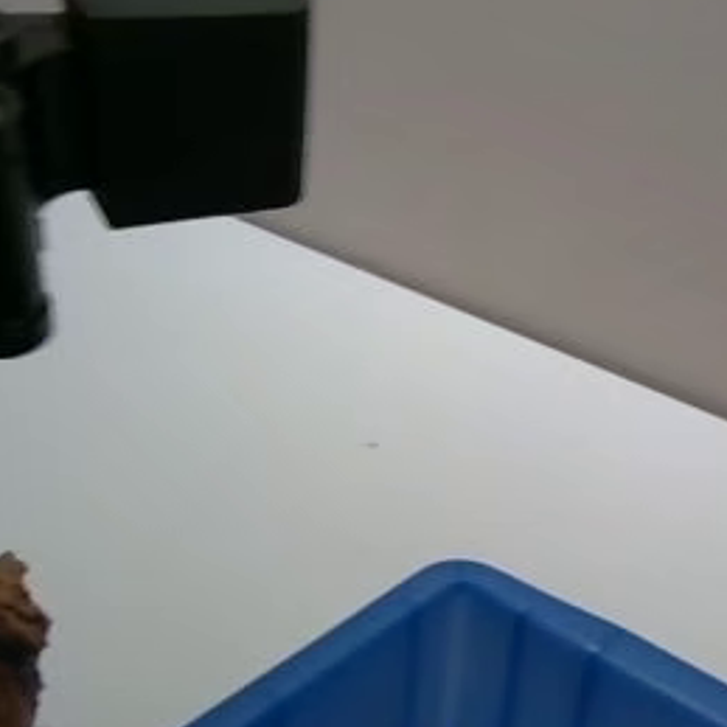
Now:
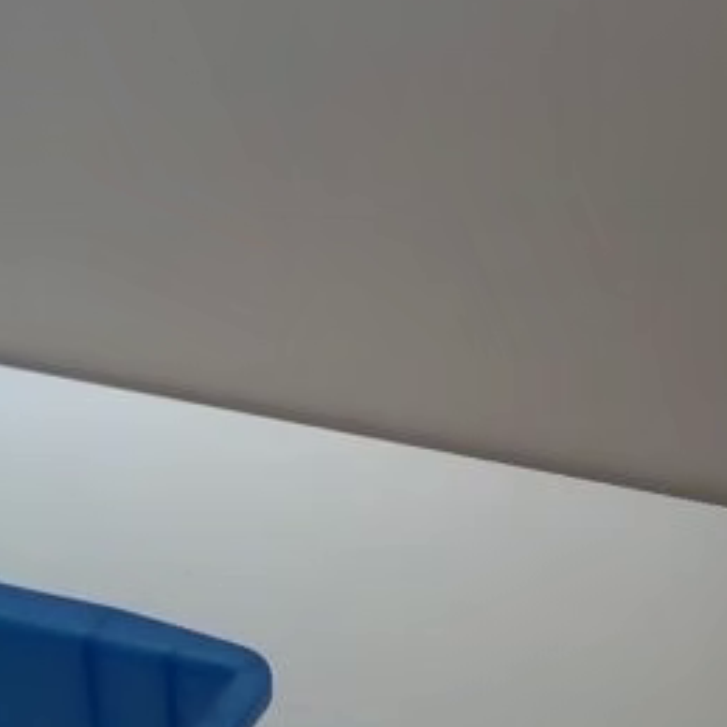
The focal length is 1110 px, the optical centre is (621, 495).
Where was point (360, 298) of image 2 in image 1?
out of view
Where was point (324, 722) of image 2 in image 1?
out of view
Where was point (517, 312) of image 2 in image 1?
out of view
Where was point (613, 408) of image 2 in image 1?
out of view
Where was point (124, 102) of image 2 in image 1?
out of view
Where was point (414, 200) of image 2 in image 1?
out of view
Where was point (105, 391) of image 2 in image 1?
[724, 425]
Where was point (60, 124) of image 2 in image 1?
out of view
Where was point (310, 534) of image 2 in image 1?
out of view
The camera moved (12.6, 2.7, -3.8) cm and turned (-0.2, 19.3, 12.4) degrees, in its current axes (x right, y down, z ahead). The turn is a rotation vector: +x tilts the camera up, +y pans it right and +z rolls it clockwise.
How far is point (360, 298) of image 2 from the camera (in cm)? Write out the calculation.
In image 1: out of view, so can't triangulate
Depth: about 54.4 cm
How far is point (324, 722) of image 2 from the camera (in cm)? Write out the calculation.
In image 1: out of view, so can't triangulate
Depth: about 38.6 cm
